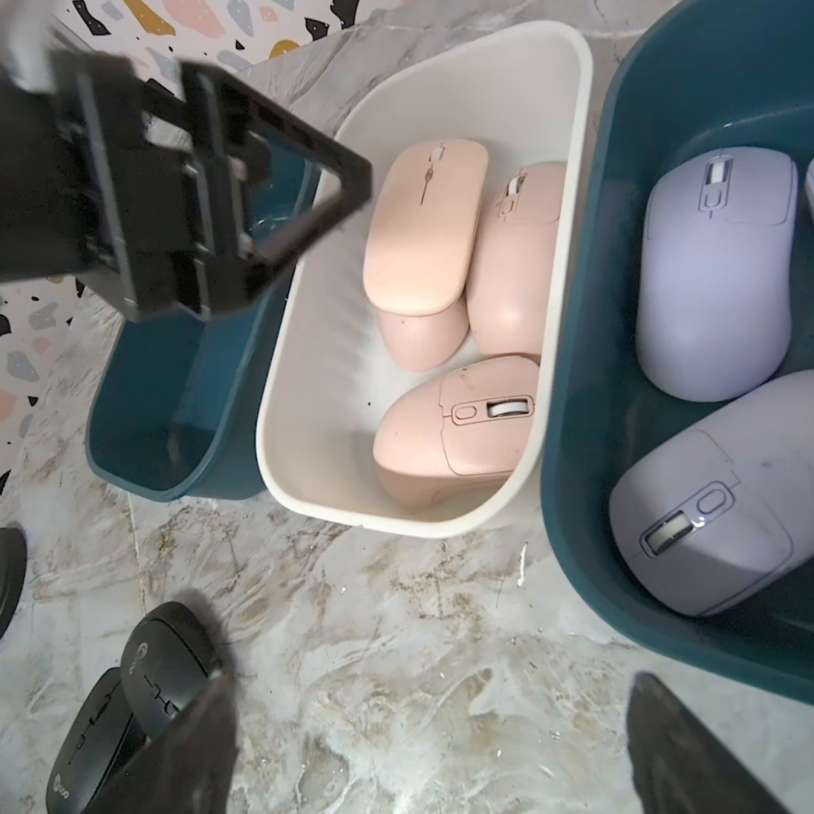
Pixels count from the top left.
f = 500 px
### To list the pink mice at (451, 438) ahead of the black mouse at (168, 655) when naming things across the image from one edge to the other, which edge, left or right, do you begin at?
right

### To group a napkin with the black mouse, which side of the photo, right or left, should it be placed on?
left

